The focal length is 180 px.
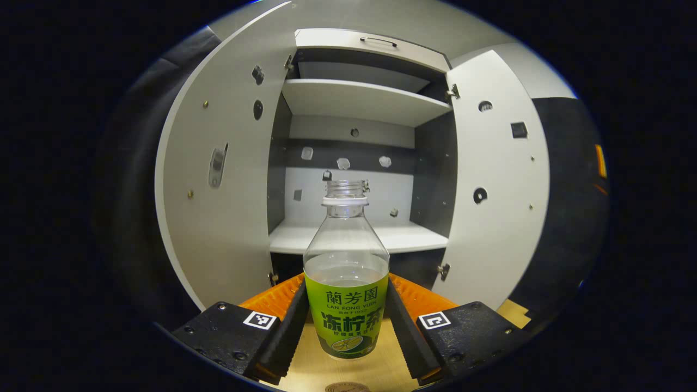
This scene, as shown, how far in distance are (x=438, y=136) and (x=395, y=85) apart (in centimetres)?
31.1

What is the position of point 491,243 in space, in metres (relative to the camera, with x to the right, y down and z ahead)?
(0.298, 0.103, 0.257)

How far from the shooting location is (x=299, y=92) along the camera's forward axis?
387mm

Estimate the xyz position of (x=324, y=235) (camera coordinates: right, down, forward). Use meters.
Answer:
(-0.015, 0.028, 0.114)

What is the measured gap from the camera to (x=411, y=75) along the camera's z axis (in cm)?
43.2

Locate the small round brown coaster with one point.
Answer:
(347,386)

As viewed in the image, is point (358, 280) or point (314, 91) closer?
point (358, 280)

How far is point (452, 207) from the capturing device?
41.9 cm

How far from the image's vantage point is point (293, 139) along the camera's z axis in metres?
0.57

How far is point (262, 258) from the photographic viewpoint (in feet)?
0.99

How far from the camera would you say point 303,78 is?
1.677ft

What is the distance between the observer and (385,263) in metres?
0.11

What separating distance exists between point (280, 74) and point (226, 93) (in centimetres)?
22.2

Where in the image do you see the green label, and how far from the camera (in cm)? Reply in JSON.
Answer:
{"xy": [347, 313], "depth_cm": 9.5}

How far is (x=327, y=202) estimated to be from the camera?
11.5cm

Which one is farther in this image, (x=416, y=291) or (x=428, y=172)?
(x=428, y=172)

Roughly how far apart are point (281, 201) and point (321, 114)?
382 millimetres

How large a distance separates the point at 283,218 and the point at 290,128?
1.220 feet

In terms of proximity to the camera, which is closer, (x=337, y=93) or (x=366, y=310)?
(x=366, y=310)

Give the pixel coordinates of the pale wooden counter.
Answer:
(375, 368)
